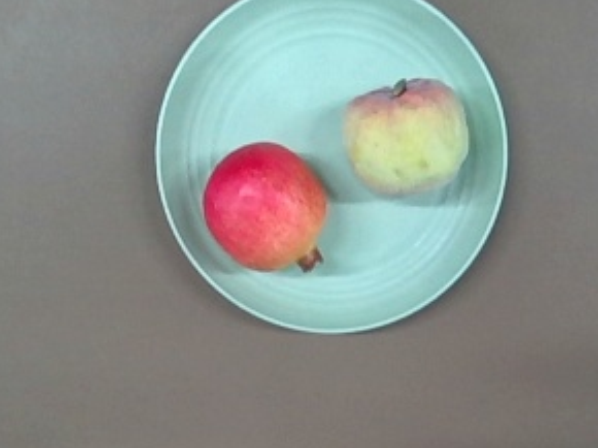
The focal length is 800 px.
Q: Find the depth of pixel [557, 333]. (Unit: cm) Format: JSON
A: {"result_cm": 54.4}
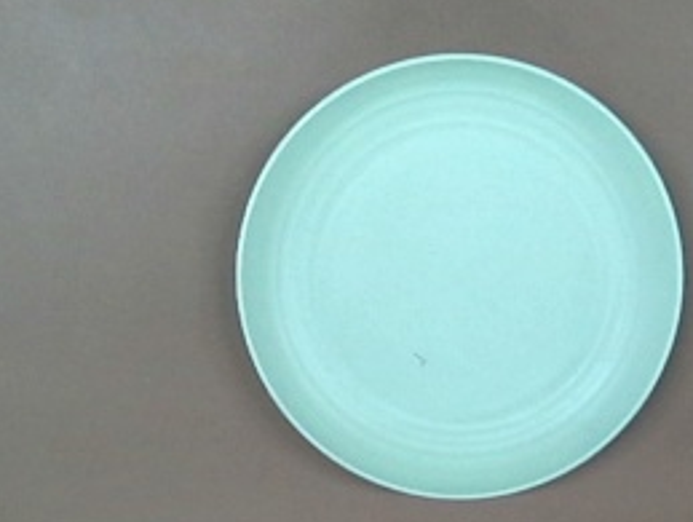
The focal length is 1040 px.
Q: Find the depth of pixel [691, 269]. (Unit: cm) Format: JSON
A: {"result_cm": 52.8}
